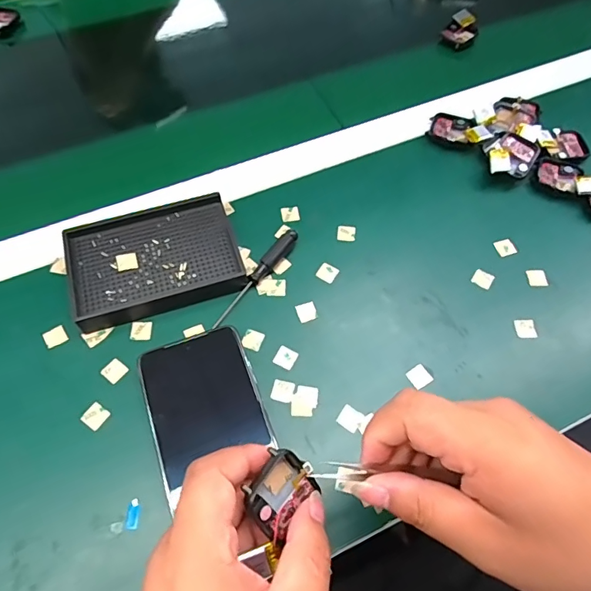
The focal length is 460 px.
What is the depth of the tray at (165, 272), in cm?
38.9
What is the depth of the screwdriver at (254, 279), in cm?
38.3
